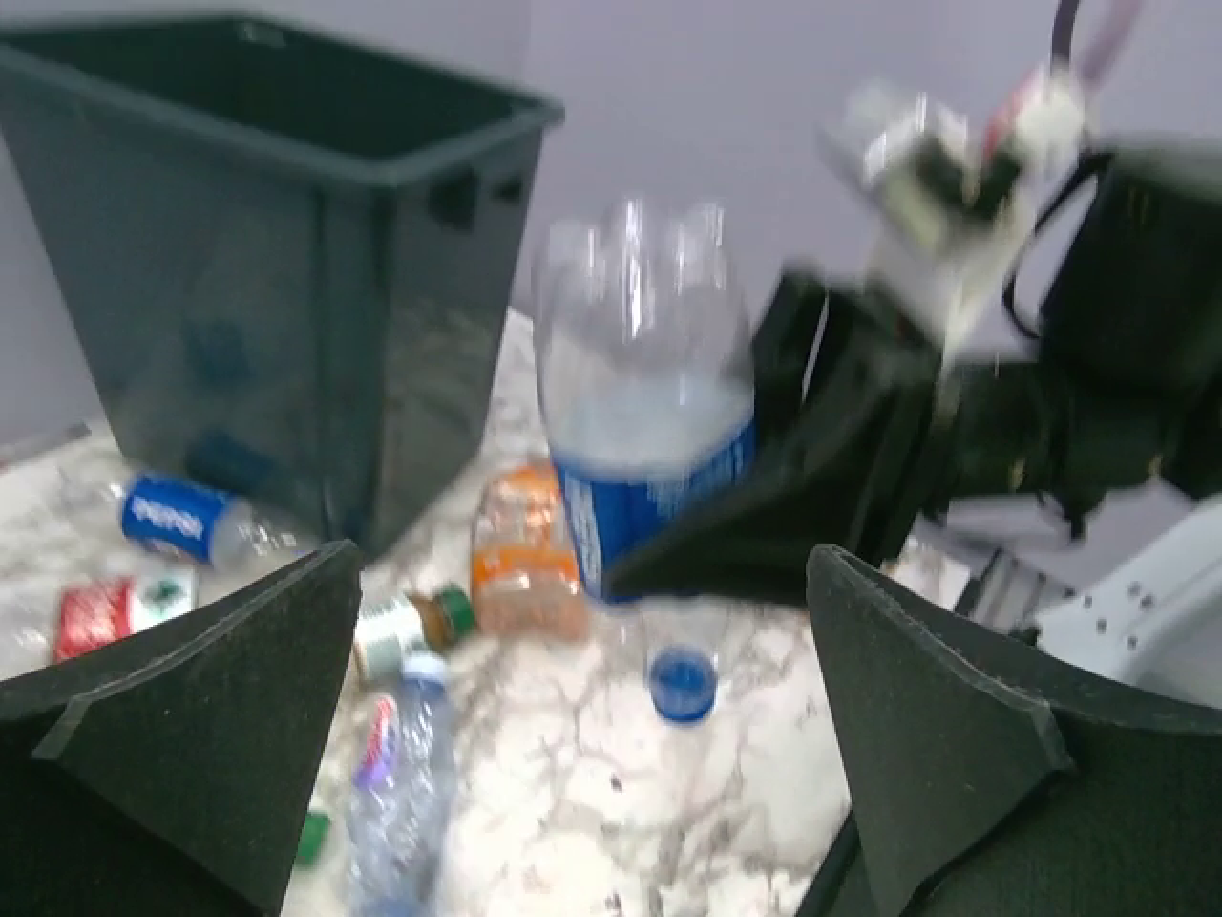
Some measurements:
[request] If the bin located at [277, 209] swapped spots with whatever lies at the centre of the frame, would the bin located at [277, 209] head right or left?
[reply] right
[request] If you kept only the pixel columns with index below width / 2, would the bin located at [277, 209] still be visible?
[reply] yes
